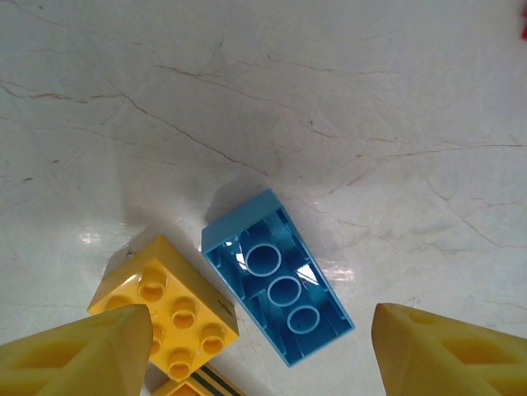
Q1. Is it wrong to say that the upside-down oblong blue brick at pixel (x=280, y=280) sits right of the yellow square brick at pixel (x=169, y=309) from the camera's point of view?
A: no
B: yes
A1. A

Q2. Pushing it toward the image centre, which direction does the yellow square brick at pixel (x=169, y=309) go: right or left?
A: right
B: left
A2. A

